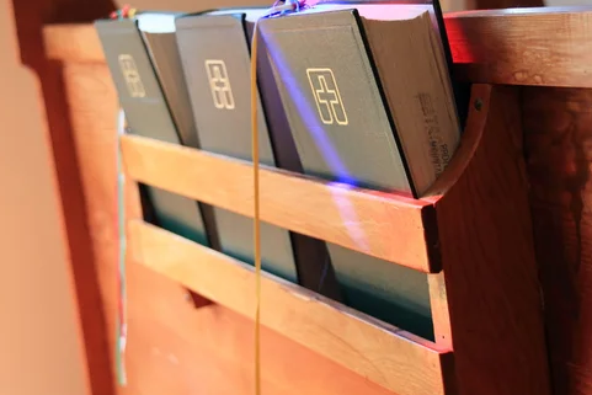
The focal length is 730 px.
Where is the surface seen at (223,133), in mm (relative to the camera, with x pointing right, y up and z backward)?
(-76, 67, -758)

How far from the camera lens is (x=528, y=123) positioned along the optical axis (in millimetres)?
573

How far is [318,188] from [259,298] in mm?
173

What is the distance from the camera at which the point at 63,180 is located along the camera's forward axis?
3.91ft

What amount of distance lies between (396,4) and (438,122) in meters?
0.10

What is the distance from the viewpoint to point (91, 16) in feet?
4.00

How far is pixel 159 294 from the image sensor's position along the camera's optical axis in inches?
41.8

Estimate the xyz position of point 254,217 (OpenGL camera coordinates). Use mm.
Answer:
(-41, -19, -719)

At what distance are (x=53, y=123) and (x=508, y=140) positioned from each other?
82 cm

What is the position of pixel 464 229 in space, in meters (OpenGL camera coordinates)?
(0.13, -0.02, -0.56)

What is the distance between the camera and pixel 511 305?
59cm

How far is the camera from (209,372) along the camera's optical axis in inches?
39.2

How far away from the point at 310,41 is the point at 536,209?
227 mm

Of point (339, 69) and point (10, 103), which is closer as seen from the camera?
point (339, 69)

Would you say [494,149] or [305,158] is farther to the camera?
[305,158]

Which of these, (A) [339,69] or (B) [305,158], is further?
(B) [305,158]

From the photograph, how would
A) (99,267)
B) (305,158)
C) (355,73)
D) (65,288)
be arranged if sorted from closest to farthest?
(355,73), (305,158), (99,267), (65,288)

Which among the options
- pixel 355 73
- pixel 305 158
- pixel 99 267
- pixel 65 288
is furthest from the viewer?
pixel 65 288

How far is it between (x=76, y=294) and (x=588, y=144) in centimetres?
94

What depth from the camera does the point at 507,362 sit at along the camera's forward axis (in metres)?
0.59

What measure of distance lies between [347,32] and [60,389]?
4.03 feet

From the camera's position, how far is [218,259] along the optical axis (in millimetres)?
811

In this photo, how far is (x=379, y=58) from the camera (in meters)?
0.53
